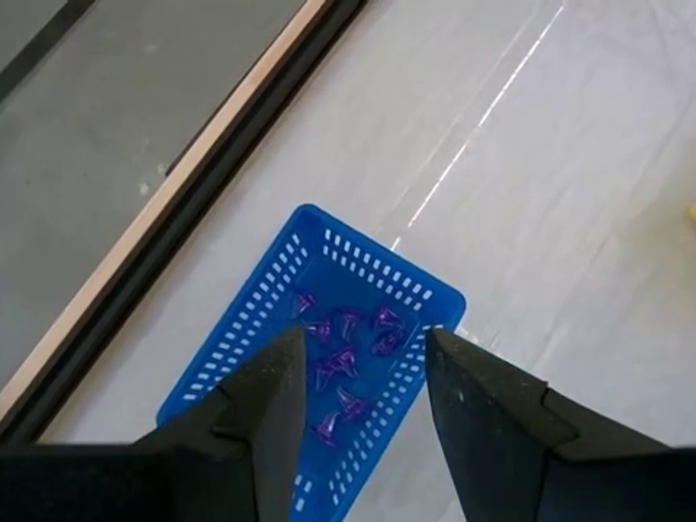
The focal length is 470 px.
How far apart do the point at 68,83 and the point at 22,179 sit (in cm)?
30.8

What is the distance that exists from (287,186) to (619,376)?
258mm

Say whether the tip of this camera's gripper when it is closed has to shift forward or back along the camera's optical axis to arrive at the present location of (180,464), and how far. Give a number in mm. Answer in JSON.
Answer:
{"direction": "back", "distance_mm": 74}

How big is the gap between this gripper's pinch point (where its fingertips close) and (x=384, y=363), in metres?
0.20

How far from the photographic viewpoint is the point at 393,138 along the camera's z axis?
351 millimetres

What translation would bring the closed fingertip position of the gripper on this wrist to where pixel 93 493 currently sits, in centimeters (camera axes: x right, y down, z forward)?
(-2.4, -0.2, -7.5)

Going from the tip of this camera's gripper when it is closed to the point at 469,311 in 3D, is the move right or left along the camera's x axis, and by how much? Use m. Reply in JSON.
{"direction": "right", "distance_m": 0.077}

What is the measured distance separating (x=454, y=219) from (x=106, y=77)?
1335 millimetres

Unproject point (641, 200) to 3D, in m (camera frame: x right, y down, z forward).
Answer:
(0.206, -0.042, 0.339)

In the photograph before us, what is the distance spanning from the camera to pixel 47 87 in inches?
51.37

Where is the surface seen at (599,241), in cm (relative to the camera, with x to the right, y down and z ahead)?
(17.3, -1.4, 33.2)

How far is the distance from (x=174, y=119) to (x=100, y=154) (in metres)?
0.22

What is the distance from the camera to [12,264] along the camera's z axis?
117.9cm

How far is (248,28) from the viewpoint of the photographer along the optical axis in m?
1.34

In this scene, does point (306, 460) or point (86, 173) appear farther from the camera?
point (86, 173)

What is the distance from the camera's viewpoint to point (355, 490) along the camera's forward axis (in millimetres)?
243

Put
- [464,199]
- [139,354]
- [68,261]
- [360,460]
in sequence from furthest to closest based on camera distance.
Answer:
[68,261] → [464,199] → [139,354] → [360,460]

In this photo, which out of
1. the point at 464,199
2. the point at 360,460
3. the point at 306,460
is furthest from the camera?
the point at 464,199

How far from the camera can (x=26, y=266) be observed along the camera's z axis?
1177 mm

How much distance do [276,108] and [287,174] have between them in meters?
0.05

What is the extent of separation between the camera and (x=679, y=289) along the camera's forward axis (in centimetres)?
32.4

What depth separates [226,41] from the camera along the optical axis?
133.0cm

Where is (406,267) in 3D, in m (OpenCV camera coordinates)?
(0.033, 0.004, 0.269)

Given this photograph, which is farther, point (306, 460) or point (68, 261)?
point (68, 261)

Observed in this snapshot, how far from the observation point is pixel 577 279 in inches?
12.85

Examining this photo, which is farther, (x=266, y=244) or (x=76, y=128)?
(x=76, y=128)

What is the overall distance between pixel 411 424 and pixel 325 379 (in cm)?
6.2
